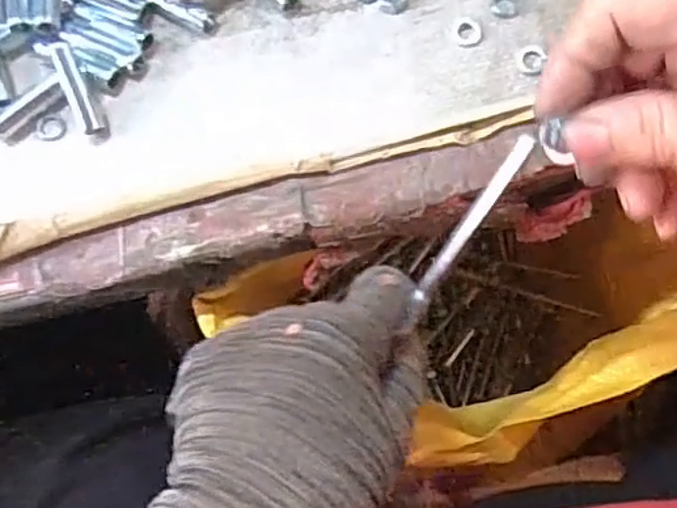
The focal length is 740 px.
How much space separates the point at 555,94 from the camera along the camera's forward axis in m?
0.240

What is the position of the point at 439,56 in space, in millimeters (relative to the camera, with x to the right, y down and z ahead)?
(48, -94, 347)

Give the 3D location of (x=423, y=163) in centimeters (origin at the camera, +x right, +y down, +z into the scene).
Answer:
(4.0, -4.3, 34.2)

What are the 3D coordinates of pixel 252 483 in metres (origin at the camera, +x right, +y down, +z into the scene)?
(-0.029, 0.077, 0.256)

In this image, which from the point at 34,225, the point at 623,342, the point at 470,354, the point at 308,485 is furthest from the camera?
the point at 470,354

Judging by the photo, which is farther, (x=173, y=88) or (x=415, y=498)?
(x=415, y=498)

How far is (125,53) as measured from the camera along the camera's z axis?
1.166 feet

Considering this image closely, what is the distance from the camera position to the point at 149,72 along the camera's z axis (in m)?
0.360

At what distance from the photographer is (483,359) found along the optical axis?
657 mm

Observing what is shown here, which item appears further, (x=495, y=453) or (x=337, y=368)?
(x=495, y=453)

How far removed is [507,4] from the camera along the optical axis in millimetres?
348

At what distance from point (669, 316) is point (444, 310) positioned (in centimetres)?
28.4

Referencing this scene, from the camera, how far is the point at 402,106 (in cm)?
34.4

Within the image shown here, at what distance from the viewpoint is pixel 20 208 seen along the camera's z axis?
0.342 metres

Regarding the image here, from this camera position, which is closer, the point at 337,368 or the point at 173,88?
the point at 337,368

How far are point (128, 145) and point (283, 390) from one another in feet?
0.507

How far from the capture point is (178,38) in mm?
363

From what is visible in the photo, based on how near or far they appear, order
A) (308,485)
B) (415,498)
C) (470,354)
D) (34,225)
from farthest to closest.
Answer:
(470,354), (415,498), (34,225), (308,485)

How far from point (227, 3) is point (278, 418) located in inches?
8.37

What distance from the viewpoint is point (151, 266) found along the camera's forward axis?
0.338 m

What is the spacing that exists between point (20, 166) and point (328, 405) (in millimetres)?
194

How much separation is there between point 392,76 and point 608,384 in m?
0.185

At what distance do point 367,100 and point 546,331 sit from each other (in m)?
0.403
